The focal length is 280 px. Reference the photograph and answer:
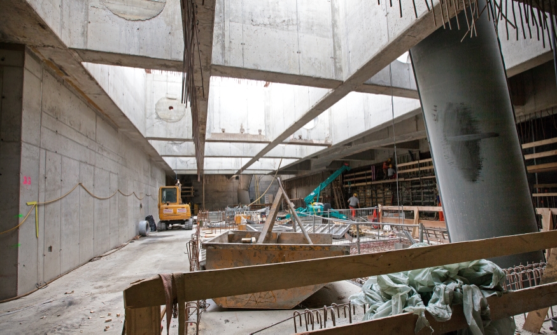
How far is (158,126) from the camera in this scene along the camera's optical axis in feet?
40.0

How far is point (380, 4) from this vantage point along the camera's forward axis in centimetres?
566

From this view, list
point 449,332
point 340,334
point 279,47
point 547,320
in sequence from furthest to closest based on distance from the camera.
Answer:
point 279,47 > point 547,320 > point 449,332 > point 340,334

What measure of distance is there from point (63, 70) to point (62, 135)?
1635 millimetres

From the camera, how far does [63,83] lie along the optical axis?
727 centimetres

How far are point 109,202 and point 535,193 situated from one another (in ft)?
50.5

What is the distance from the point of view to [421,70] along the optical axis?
5.56 m

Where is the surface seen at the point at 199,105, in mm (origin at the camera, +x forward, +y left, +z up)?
(8586, 2416, 1909)

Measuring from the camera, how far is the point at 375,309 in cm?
296

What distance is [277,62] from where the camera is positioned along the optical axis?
6.56 m

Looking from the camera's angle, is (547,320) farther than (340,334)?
Yes

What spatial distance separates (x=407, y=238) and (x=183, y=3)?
8.27 metres

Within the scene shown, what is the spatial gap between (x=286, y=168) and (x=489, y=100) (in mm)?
24995

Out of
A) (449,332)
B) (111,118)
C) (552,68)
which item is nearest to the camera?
(449,332)

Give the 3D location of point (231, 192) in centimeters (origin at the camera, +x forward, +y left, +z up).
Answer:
(3653, 613, -323)

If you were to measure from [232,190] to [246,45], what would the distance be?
31199 millimetres

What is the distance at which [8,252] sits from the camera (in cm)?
534

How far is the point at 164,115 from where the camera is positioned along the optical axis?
1220 cm

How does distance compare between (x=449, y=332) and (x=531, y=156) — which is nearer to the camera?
(x=449, y=332)

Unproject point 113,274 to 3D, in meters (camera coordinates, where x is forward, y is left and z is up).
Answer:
(7.10, 4.17, -2.72)

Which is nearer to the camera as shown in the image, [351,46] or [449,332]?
[449,332]

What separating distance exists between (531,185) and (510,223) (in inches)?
299

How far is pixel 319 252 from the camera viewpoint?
16.4 ft
